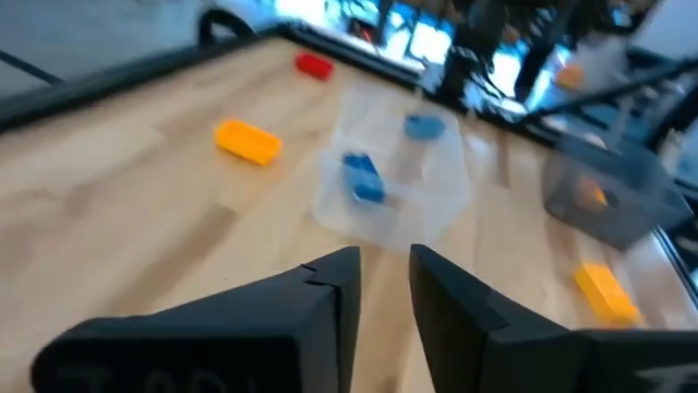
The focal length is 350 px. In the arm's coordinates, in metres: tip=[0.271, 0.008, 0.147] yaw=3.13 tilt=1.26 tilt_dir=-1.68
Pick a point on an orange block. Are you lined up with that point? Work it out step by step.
Orange block: pixel (243, 140)
Where the gripper would land, going straight down: below the picture
Gap right in the picture ≈ -0.094 m
Gap up in the picture ≈ 0.271 m
Picture right, in the arm's axes = (cos(yaw), sin(yaw)) = (cos(3.13), sin(3.13)) = (-1.000, 0.012)
Picture up, in the arm's axes = (-sin(yaw), cos(yaw)) = (-0.012, -1.000)
Move = gap right × picture right + gap up × picture up = -0.094 × (-1.000, 0.012) + 0.271 × (-0.012, -1.000) = (0.091, -0.272) m
Goal = tip + move = (0.271, 0.008) + (0.091, -0.272) = (0.362, -0.264) m
Length of the move = √(0.091² + (-0.272)²) = 0.287 m
Lined up (within 0.02 m)? 0.287 ≥ 0.02, so no
